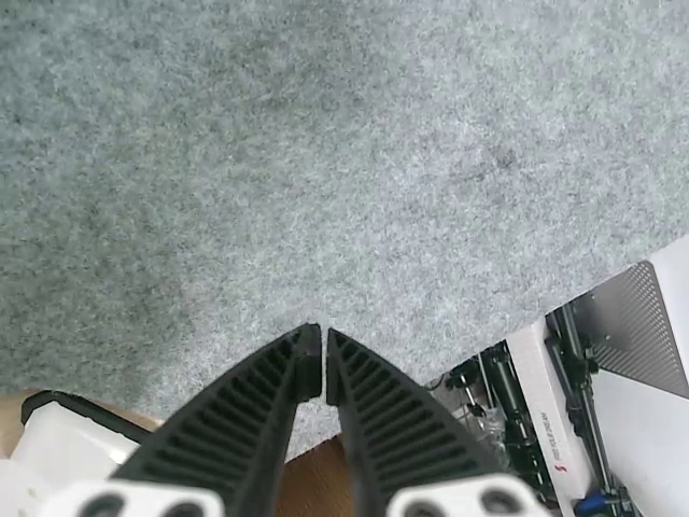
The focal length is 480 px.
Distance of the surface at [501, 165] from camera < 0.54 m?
Yes
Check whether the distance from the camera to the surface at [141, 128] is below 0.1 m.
No
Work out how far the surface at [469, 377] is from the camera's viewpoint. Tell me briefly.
Around 1.171 m.
